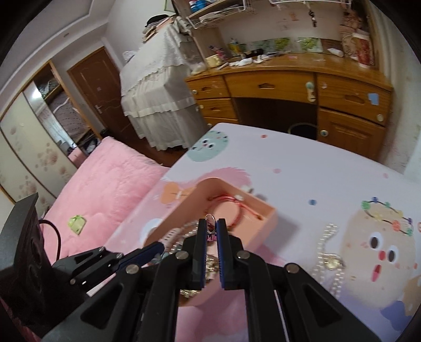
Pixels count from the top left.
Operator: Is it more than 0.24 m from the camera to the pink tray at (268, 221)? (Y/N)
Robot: N
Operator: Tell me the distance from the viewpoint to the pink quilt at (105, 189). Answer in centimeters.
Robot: Estimated at 77.9 cm.
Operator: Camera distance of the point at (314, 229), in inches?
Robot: The point at (314, 229) sits about 7.4 in away.
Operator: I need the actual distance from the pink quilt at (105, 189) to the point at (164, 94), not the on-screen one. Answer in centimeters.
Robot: Somewhere around 80.8 cm.
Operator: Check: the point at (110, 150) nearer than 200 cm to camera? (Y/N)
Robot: Y
